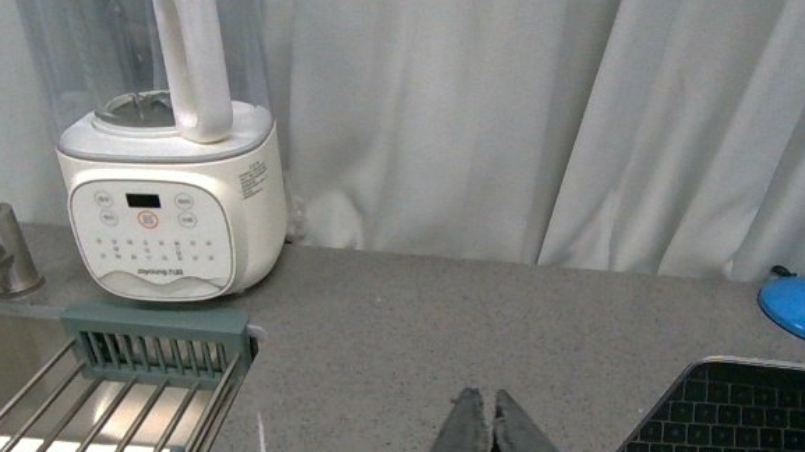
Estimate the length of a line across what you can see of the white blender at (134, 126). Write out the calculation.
Real span ≈ 20.7 cm
Edge pixels: (57, 138), (267, 107)
Apparent span = √((267 - 57)² + (138 - 107)²) = 212 px
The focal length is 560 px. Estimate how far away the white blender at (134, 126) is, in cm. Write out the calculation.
Depth = focal length · real span / apparent span = 560 · 20.7 / 212 = 54.7 cm
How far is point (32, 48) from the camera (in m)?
0.486
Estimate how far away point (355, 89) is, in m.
0.658
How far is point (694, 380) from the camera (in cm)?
27.3
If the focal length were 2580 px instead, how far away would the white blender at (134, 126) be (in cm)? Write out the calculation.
Depth = focal length · real span / apparent span = 2580 · 20.7 / 212 = 251.9 cm
